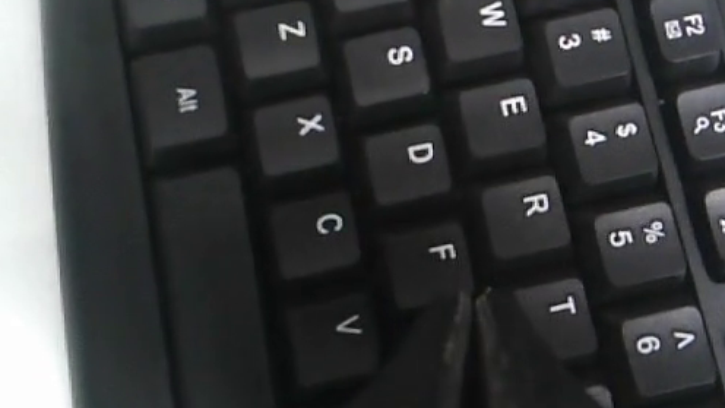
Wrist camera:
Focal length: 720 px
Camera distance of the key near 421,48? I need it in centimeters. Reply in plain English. The key near 421,48 sits 14 centimeters from the camera.
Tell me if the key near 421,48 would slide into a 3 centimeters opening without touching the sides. yes
